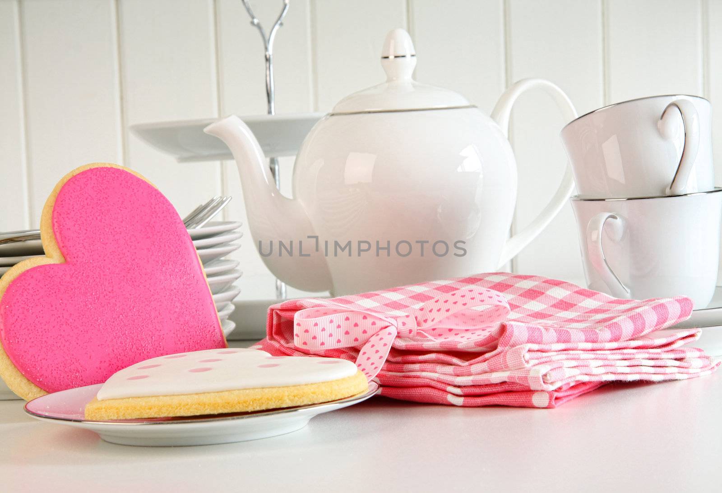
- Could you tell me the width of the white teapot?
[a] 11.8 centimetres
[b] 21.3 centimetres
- [b]
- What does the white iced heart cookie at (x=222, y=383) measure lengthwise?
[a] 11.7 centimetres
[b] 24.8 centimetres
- [a]
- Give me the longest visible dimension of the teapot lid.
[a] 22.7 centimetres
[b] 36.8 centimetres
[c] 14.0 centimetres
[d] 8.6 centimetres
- [d]
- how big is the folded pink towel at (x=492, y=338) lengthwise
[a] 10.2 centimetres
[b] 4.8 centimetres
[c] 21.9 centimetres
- [c]
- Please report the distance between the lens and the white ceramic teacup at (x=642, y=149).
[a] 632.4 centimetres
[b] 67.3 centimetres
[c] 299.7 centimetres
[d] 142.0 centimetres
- [b]
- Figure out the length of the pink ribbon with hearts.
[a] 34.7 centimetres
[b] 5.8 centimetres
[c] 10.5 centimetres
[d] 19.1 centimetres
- [c]
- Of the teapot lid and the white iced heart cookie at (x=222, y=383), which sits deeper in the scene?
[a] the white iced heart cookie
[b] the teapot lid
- [b]
